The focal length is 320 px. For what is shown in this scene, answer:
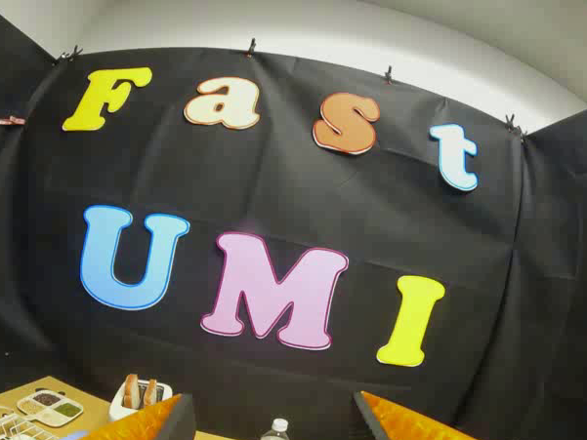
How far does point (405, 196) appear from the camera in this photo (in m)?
0.89

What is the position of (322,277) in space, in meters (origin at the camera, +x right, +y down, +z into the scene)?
(0.077, 0.170, 0.817)

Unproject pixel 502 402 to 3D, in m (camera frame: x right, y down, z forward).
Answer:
(0.663, 0.598, 0.667)

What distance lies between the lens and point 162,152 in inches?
34.82

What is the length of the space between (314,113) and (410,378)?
0.94 m

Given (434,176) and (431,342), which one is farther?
(434,176)

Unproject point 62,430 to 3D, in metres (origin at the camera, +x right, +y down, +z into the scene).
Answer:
(-0.530, 0.519, 0.421)

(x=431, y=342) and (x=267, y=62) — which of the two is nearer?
(x=431, y=342)

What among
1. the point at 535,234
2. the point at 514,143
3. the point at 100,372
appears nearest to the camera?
the point at 100,372

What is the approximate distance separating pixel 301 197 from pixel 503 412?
979 millimetres

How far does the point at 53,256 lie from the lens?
792 mm

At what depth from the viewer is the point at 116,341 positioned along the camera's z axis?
29.39 inches

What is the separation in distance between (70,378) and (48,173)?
31.11 inches

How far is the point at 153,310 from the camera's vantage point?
30.50 inches

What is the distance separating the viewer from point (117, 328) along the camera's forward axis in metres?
0.76

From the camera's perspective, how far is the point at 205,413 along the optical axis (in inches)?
27.87

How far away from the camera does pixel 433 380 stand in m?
0.76

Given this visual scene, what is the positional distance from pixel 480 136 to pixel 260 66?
0.80 metres

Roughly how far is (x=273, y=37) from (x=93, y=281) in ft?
3.82

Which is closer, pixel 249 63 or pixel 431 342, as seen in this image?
pixel 431 342

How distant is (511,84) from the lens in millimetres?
1091

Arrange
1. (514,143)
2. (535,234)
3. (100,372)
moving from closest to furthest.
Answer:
1. (100,372)
2. (535,234)
3. (514,143)

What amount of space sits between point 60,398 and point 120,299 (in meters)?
0.38
